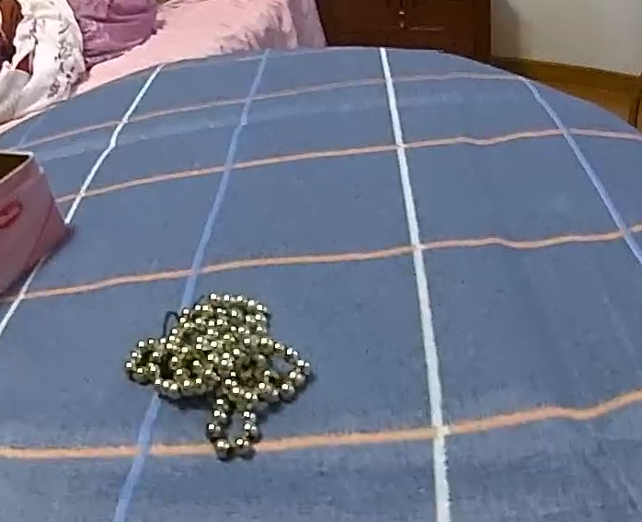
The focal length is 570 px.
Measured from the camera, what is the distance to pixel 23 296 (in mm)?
241

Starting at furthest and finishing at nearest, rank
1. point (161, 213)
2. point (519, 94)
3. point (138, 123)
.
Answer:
point (138, 123)
point (519, 94)
point (161, 213)

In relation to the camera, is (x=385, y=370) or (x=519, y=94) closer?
(x=385, y=370)

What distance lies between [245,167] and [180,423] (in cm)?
16.4

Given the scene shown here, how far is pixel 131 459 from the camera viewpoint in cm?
16.0

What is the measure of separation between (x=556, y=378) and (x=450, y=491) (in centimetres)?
5.1

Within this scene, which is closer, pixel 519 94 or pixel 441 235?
pixel 441 235

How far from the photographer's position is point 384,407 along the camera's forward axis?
0.537ft

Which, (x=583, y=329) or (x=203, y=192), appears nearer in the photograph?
(x=583, y=329)

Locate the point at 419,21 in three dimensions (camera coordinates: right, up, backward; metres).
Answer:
(0.294, 0.738, -1.593)

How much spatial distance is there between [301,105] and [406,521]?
27.5 centimetres

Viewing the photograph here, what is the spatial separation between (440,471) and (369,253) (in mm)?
103

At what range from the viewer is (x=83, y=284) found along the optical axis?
0.240 m

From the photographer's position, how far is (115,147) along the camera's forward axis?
13.70 inches

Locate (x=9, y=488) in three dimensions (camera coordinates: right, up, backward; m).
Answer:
(-0.104, -0.070, -0.155)

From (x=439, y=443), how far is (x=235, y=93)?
30.2 cm

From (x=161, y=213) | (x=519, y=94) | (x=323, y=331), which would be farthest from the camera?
(x=519, y=94)

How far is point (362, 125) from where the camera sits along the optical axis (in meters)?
0.317

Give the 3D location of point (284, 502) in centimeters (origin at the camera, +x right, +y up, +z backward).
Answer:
(-1.0, -6.4, -14.2)

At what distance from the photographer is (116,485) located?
6.00 inches

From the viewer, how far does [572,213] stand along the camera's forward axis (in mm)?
229

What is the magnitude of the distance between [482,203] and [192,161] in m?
0.162

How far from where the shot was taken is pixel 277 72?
40.3 centimetres
